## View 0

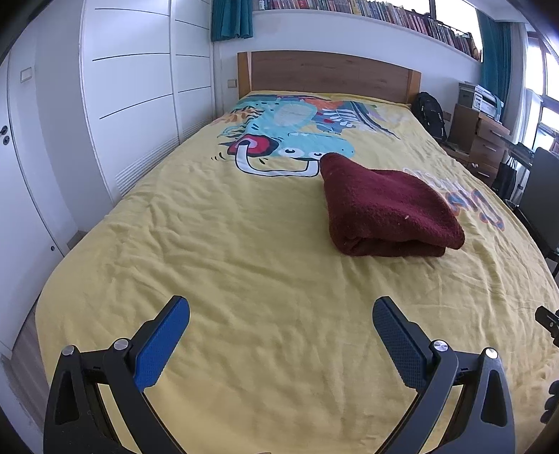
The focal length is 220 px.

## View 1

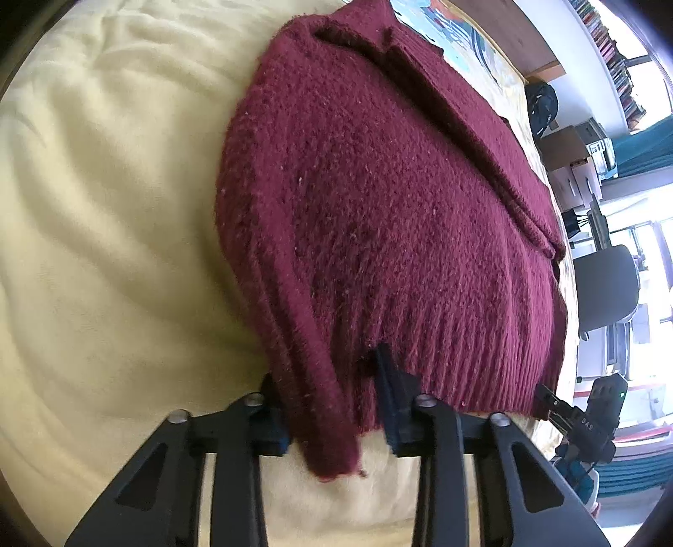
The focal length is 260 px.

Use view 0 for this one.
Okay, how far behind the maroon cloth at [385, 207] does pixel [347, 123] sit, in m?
0.772 m.
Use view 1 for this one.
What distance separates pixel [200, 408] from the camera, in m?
0.086 m.
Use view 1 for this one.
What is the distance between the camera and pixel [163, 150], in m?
0.086 m.
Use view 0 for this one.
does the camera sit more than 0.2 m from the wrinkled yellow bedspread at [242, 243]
Yes.
